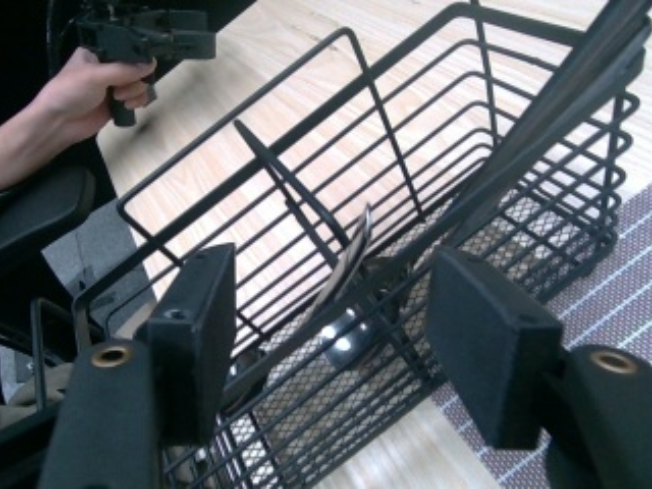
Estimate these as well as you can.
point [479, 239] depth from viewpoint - 26.4 cm.
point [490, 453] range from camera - 20.8 cm.
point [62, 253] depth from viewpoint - 166.2 cm.
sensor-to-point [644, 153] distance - 25.9 cm.
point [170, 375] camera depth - 7.1 cm.
